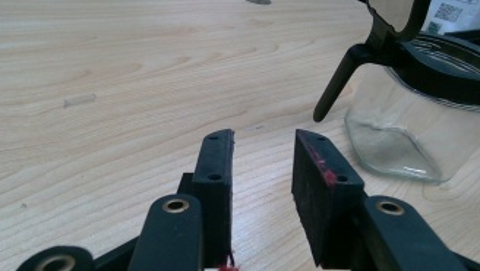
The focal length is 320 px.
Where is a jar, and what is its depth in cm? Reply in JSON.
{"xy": [432, 103], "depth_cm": 18.2}
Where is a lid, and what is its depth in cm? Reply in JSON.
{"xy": [448, 69], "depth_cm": 17.2}
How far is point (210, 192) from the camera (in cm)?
7.5
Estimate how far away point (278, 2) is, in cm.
51.2
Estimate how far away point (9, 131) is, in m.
0.189
